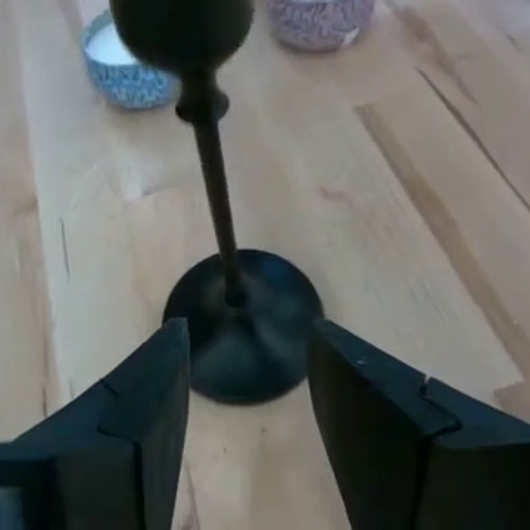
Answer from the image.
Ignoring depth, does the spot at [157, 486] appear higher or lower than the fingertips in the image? lower
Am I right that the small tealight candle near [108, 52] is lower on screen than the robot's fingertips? no
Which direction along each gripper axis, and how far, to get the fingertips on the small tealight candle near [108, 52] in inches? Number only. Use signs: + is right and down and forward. [-2.7, -2.8, +7.4]
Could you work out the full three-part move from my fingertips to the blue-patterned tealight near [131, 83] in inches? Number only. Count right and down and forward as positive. [-2.1, -2.2, +7.0]
